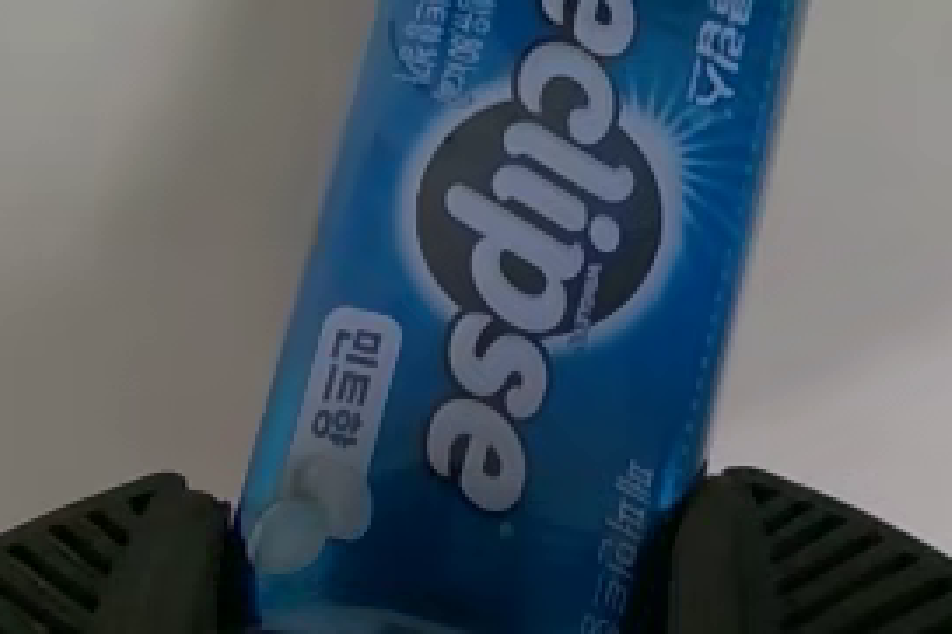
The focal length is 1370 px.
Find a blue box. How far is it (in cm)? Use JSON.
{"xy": [477, 464], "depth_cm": 11.7}
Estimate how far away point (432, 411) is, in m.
0.12
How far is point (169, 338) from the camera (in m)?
0.15
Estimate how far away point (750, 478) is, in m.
0.12
